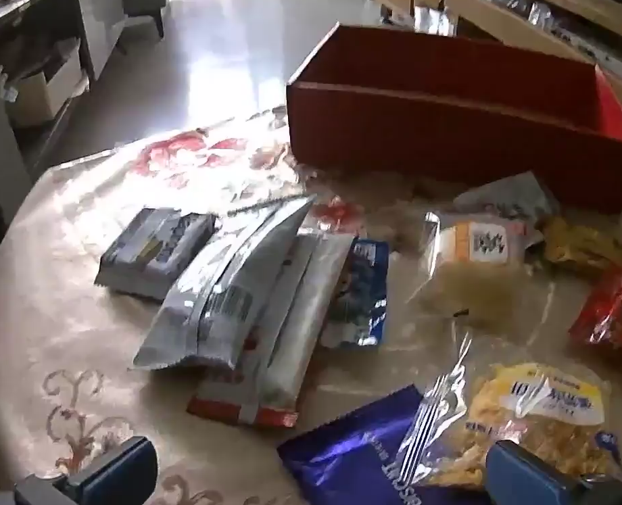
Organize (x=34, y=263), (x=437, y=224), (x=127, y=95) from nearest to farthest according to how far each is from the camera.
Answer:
(x=437, y=224), (x=34, y=263), (x=127, y=95)

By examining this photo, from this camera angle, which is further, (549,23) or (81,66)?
(81,66)

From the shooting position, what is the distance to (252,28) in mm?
1716

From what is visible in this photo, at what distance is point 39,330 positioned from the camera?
28.3cm

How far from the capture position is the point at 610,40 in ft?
1.997

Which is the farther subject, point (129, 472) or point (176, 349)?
point (176, 349)

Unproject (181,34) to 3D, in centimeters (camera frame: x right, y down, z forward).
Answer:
(-47.2, -81.5, 169.8)

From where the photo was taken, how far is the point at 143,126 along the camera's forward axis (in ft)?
3.622

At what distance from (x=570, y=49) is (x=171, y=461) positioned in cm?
69.8

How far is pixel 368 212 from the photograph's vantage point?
1.165ft

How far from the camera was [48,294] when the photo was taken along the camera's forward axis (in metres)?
0.305

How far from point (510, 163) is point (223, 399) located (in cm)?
26.6

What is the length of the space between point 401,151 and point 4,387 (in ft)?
1.049

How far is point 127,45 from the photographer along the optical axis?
1.652 m

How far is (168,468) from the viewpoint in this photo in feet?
0.707

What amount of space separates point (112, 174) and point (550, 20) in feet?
2.189

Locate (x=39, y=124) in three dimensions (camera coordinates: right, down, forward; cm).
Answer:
(-51.4, -26.1, 84.5)

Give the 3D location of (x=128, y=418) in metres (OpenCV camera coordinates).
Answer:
(-0.094, 0.083, 0.237)

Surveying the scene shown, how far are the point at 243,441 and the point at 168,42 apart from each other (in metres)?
1.708

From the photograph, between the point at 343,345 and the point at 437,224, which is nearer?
the point at 343,345

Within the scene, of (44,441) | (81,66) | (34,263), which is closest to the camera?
(44,441)

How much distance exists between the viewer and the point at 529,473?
103mm

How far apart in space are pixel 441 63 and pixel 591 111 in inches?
6.02
